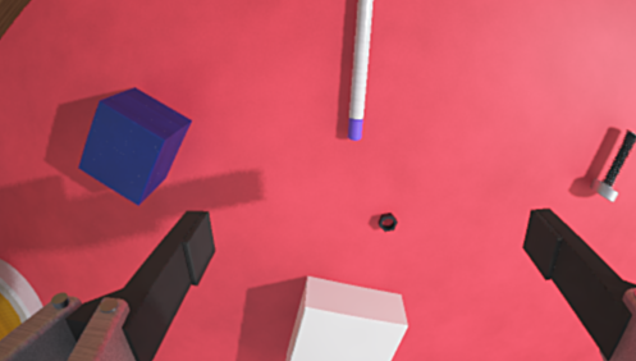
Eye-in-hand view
Guess how far the pen at (362, 32) is from the lens.
=> Approximately 18.0cm.
Compared with the nut at (388, 227), is the block at (133, 144) closer to the camera?
=> Yes.
Which of the spot at (424, 37) and the box at (343, 338) is at the greater distance from the camera?
=> The box at (343, 338).
